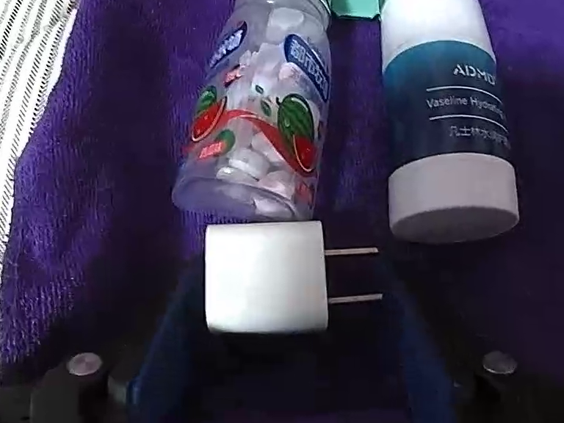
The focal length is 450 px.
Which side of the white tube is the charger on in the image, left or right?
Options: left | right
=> left
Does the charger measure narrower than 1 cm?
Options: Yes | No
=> No
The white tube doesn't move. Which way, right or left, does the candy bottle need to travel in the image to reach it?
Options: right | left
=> right
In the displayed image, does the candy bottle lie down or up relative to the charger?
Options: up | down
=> up
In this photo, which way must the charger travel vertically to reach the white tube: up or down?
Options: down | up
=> up
